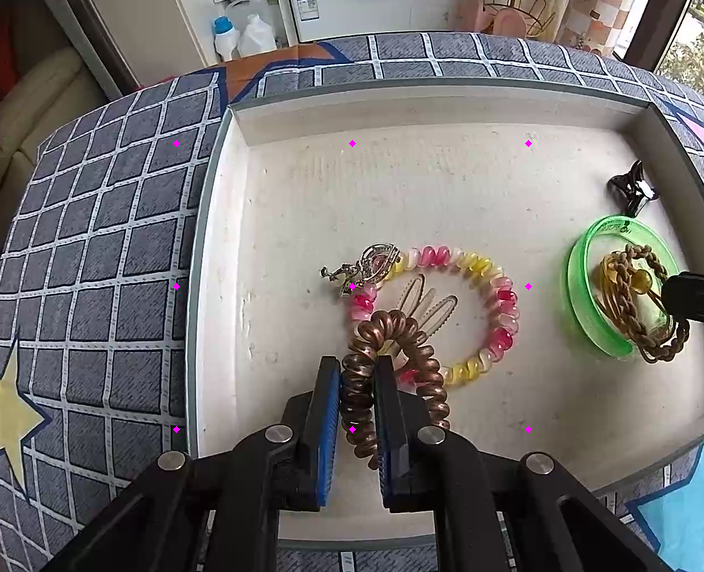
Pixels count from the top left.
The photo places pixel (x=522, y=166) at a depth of 0.176 m.
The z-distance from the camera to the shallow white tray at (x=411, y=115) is 0.186 m.
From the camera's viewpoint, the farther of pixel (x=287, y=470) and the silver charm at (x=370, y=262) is the silver charm at (x=370, y=262).
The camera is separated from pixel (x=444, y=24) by 0.999 m.
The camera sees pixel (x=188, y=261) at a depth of 0.178 m.
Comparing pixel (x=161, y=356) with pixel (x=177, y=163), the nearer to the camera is pixel (x=161, y=356).
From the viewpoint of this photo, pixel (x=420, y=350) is 0.126 m away.
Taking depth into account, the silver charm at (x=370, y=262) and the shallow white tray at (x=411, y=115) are 0.102 m apart.
